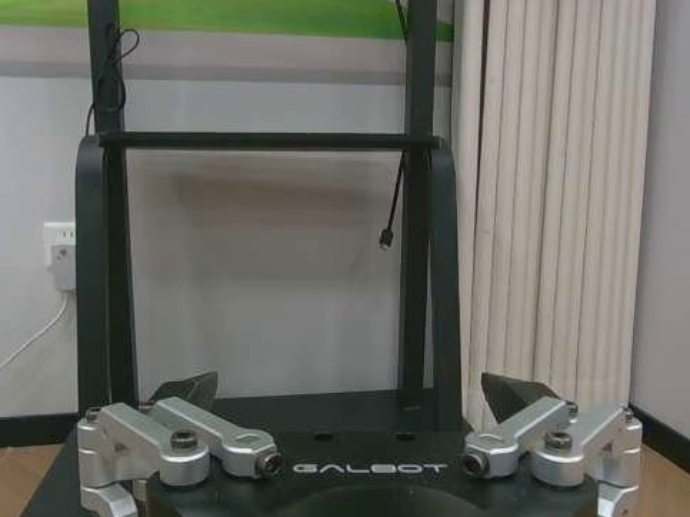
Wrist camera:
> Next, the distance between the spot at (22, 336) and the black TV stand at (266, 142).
62.8cm
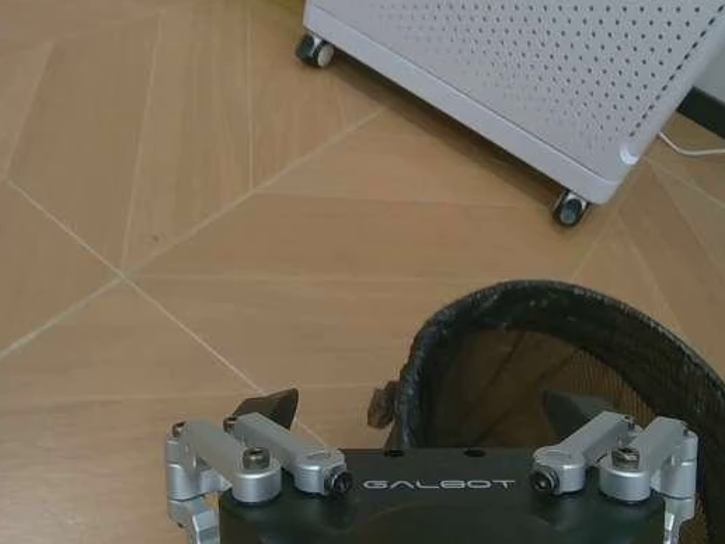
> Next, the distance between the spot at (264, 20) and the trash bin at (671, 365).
88.3cm
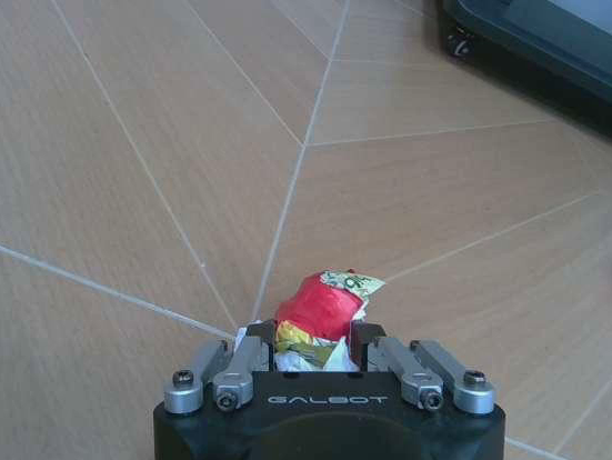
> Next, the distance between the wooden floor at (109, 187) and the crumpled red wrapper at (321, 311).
15.9cm
